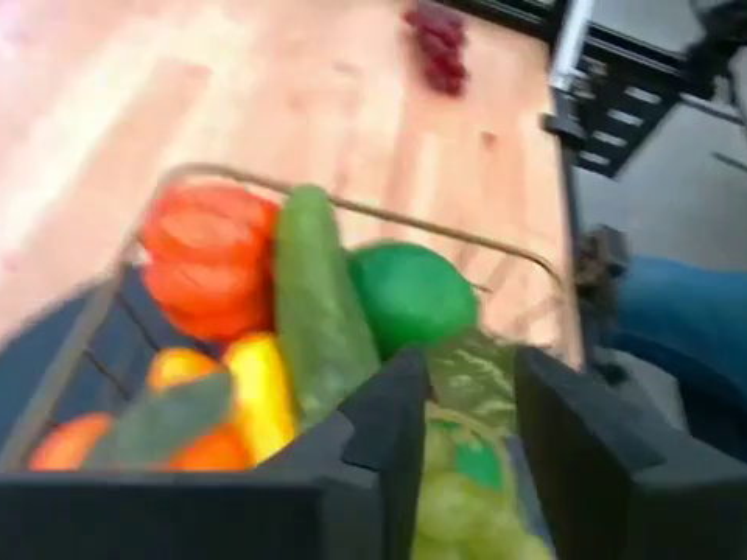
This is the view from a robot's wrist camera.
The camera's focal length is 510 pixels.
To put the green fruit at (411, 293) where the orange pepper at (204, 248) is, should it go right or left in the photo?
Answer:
left
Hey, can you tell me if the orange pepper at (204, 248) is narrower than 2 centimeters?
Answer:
no
